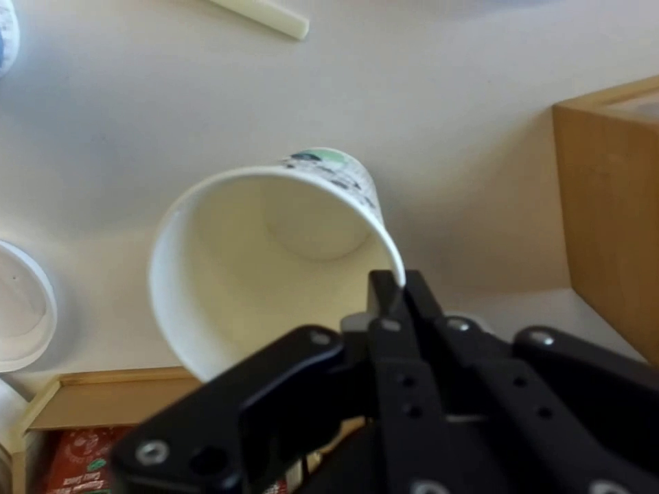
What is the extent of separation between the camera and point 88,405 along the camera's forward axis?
0.304 meters

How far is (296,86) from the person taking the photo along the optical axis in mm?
268

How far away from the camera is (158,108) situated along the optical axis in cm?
27.0

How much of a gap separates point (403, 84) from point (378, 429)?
0.716ft

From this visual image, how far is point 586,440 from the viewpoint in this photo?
8.1 centimetres

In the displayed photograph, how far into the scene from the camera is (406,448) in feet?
0.257

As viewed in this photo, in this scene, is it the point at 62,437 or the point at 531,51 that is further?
the point at 62,437

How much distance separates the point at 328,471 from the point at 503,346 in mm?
61

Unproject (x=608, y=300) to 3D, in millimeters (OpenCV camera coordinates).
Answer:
(141, 27, 264)

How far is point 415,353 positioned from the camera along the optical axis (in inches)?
4.52

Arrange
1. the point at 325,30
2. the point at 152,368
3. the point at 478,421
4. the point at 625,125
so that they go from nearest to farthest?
the point at 478,421 → the point at 625,125 → the point at 325,30 → the point at 152,368

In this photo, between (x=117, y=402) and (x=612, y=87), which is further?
(x=117, y=402)

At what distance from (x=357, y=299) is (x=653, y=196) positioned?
12.3cm

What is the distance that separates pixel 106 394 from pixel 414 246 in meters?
0.215

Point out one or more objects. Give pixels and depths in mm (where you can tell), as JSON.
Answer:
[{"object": "tea box", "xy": [625, 241], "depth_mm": 233}, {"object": "paper cup", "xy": [264, 254]}]

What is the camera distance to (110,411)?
298 millimetres

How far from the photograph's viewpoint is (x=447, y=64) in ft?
0.871

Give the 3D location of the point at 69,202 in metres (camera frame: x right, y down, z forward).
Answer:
(-0.153, -0.026, 0.289)
